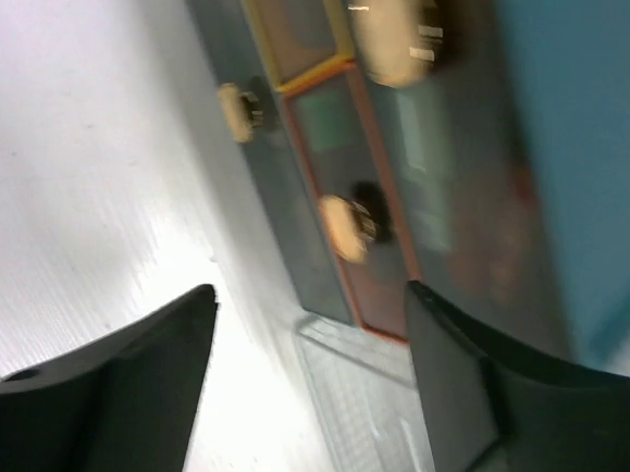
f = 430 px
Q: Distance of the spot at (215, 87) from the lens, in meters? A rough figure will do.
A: 0.32 meters.
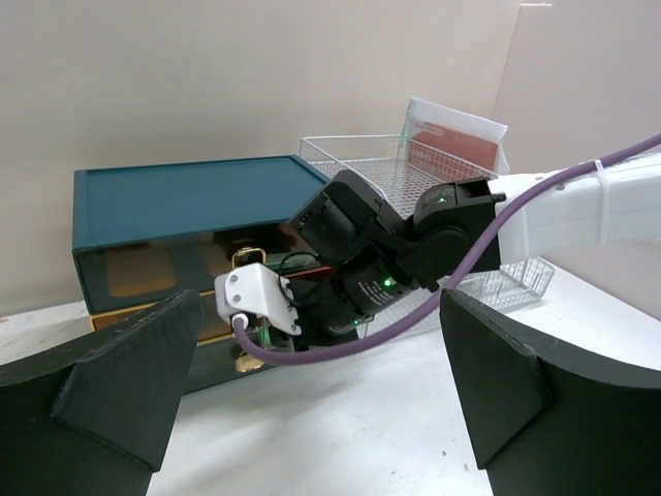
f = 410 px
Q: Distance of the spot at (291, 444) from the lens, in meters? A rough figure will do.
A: 0.47 meters.
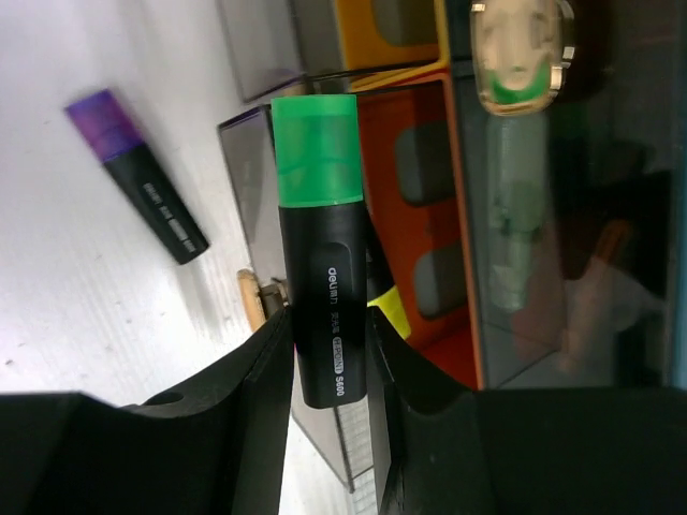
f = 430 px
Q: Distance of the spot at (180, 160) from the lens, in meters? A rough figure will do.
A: 0.26 meters.
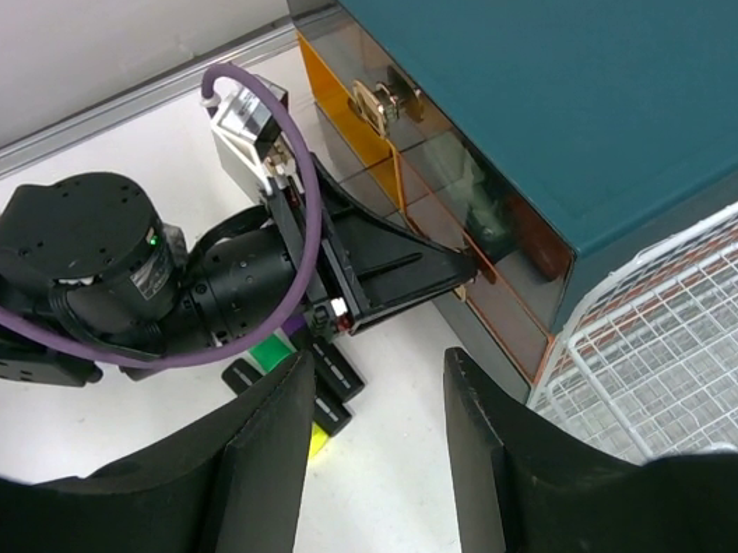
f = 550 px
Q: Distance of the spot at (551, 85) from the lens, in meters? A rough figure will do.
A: 0.27 meters.
